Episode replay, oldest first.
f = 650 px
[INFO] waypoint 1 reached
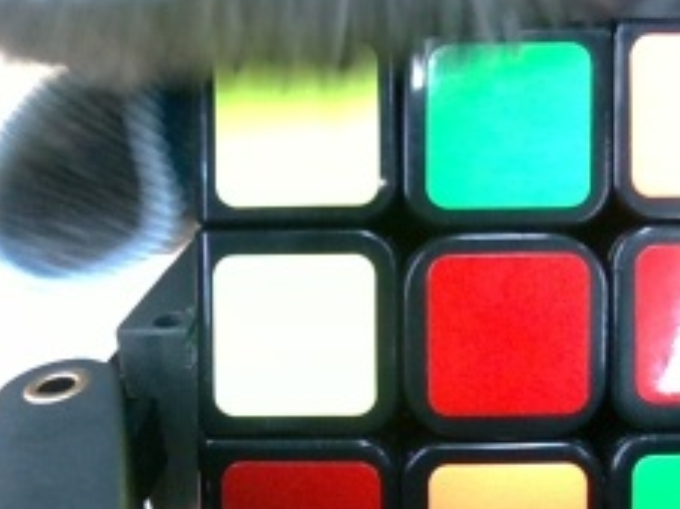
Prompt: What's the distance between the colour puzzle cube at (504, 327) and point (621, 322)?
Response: About 1.3 cm.

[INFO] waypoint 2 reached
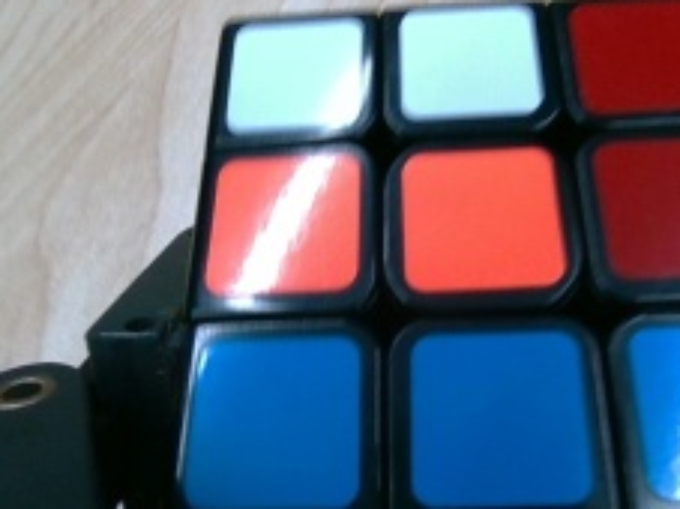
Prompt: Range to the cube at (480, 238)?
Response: About 5.9 cm.

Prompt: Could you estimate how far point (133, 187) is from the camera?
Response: About 14.0 cm.

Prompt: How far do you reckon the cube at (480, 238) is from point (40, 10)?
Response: About 14.7 cm.

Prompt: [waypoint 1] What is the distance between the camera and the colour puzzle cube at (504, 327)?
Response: About 7.0 cm.

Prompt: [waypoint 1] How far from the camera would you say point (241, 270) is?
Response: About 7.5 cm.

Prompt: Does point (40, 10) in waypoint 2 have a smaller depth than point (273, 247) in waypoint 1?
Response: No.

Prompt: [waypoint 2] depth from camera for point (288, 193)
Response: About 6.6 cm.

